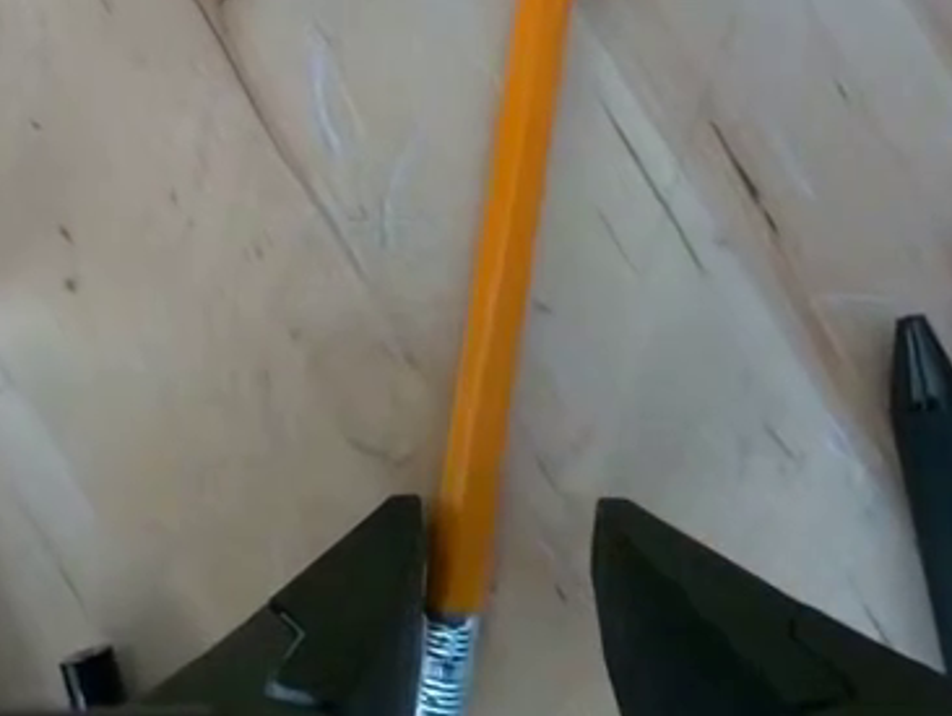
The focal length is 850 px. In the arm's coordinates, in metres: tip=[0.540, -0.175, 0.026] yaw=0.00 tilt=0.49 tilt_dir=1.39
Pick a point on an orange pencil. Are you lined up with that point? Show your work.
Orange pencil: at (498, 329)
Spot straight below the gripper: (510, 532)
Gap right in the picture ≈ -0.002 m
Gap up in the picture ≈ 0.025 m
Picture right, in the arm's axes = (cos(yaw), sin(yaw)) = (cos(0.00), sin(0.00)) = (1.000, 0.000)
Picture up, in the arm's axes = (-sin(yaw), cos(yaw)) = (0.000, 1.000)
Move = gap right · picture right + gap up · picture up = -0.002 · (1.000, 0.000) + 0.025 · (0.000, 1.000) = (-0.002, 0.025) m
Goal = tip + move = (0.540, -0.175) + (-0.002, 0.025) = (0.538, -0.150) m
Length of the move = √((-0.002)² + 0.025²) = 0.025 m
Lined up (within 0.02 m)? 0.025 ≥ 0.02, so no
